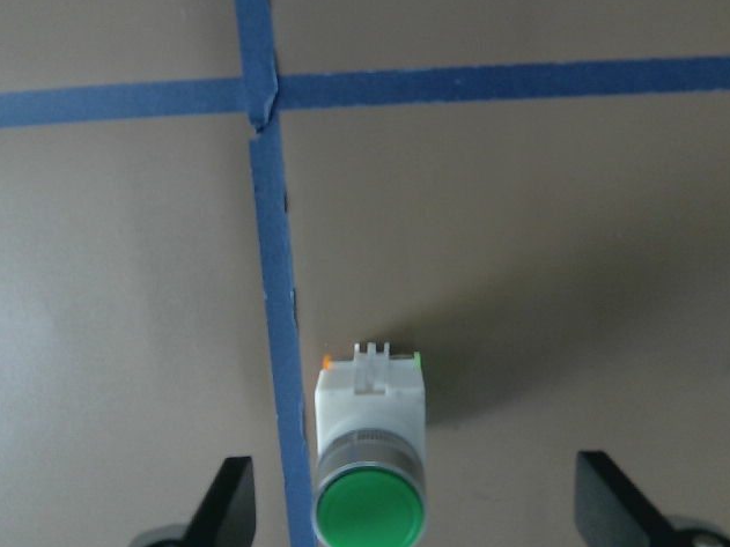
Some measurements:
- sensor-to-spot at pixel <709, 202> distance: 16.6 cm
- the spot at pixel <405, 88> camera distance: 16.2 cm
- the spot at pixel <545, 214> z-depth: 17.0 cm
- the spot at pixel <405, 88> / the spot at pixel <545, 214> distance: 5.9 cm
